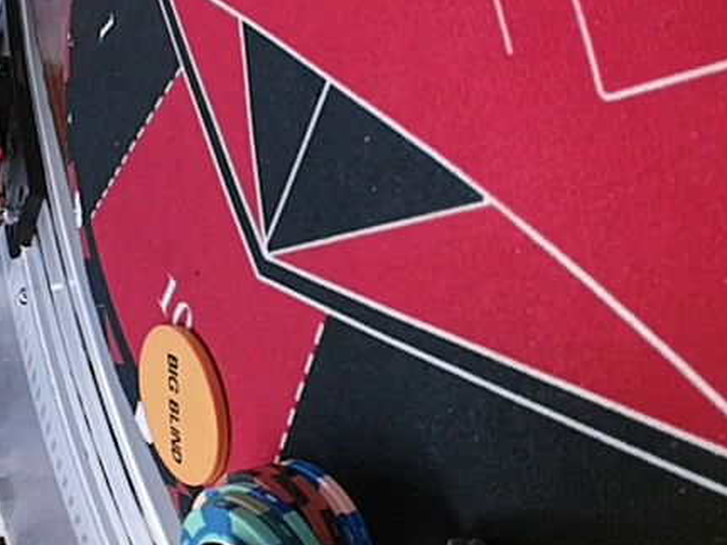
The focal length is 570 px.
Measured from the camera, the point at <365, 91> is 10.3 cm away.
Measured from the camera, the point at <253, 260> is 13.1 cm away.
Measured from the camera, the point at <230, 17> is 13.3 cm away.
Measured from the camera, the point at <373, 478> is 10.9 cm away.
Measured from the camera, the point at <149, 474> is 19.4 cm away.
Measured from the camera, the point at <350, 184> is 10.8 cm away.
